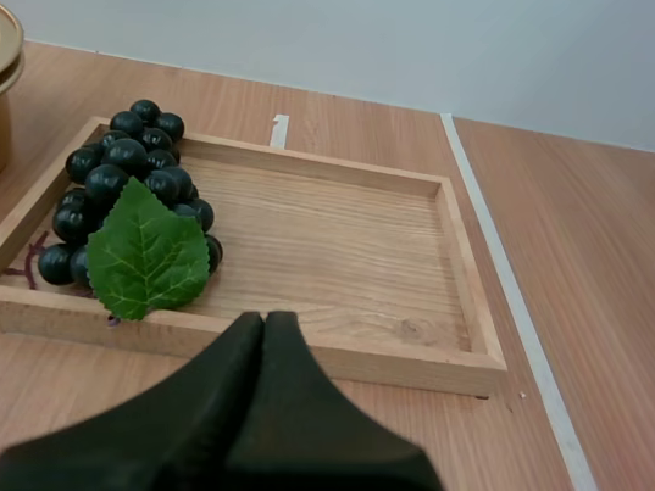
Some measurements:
how wide the green leaf at (x=149, y=260) is? Tell me briefly. -> 5.2 centimetres, roughly.
Could you check which is nearer to the camera, the wooden tray at (x=351, y=246) or the green leaf at (x=149, y=260)? Tell me briefly. -> the green leaf
